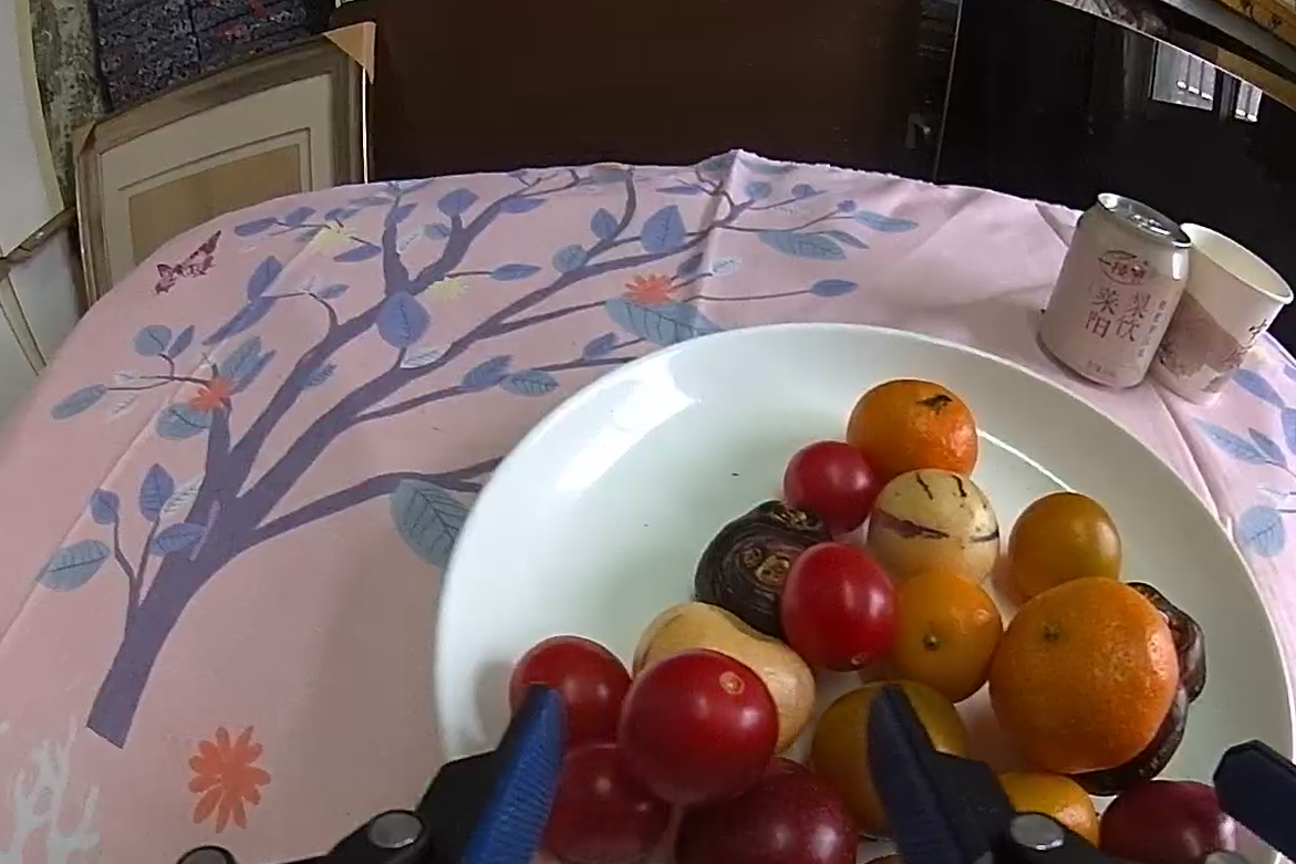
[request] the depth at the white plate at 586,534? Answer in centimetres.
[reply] 20.4 cm
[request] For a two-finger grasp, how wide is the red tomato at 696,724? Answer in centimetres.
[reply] 2.9 cm
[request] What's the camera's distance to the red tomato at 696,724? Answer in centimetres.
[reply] 11.5 cm
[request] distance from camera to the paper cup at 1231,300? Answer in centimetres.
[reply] 25.6 cm
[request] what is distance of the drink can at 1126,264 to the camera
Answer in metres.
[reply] 0.261 m
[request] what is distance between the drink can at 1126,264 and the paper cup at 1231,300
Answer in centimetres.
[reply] 6.7 cm
